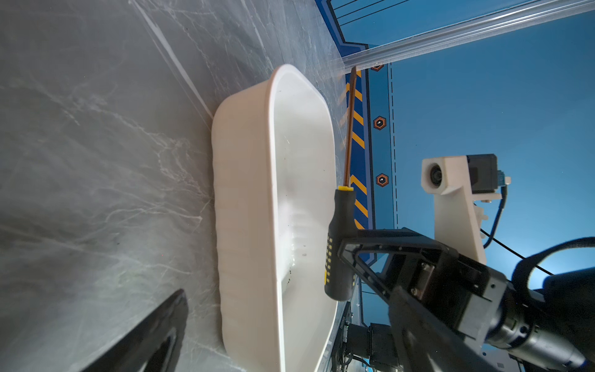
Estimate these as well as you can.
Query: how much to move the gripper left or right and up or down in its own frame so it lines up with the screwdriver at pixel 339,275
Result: 1.8in to the right and 2.5in down
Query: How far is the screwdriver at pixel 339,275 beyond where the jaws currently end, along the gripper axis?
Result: 2.7in
